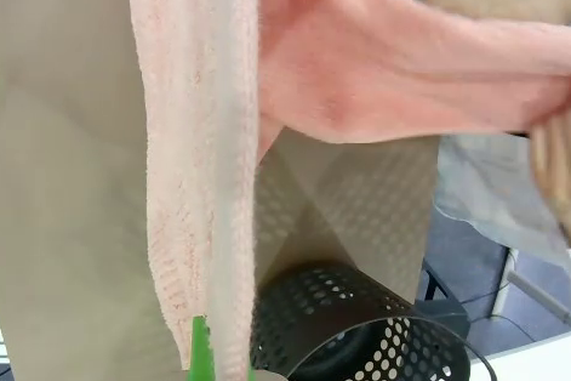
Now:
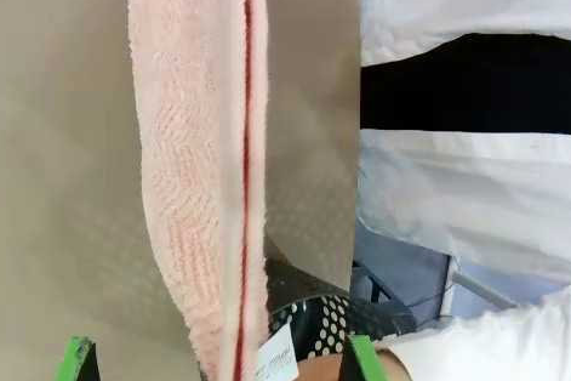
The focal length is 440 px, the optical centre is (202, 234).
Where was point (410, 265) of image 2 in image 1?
[467, 260]
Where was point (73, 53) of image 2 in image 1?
[126, 23]
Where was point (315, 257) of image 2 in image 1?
[383, 261]
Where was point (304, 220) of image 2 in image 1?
[375, 220]
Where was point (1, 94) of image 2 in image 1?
[44, 66]
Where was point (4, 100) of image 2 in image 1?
[47, 72]
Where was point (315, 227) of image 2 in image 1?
[386, 228]
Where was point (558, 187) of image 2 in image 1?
out of view
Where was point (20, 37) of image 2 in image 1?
[66, 3]
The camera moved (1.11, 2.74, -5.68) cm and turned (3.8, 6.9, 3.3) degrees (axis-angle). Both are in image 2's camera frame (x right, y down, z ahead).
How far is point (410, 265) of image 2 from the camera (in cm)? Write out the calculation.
Match in image 1: (467, 260)
Lens distortion: too large to triangulate
Depth ≈ 184.6 cm
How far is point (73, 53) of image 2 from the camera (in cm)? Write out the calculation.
Match in image 1: (126, 23)
Lens distortion: too large to triangulate
Depth ≈ 49.2 cm
